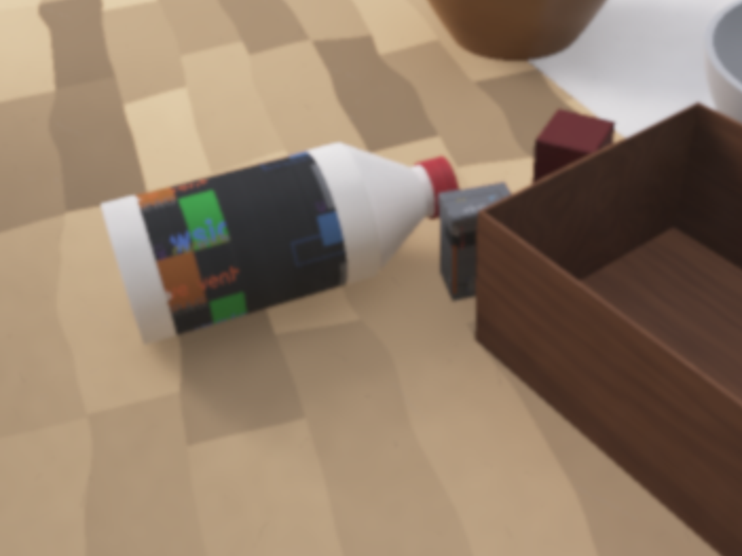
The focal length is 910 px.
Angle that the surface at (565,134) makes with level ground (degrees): 1
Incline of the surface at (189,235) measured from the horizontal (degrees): 36
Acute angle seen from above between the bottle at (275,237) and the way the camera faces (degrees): 72
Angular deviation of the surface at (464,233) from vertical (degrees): 0
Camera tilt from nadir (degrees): 49
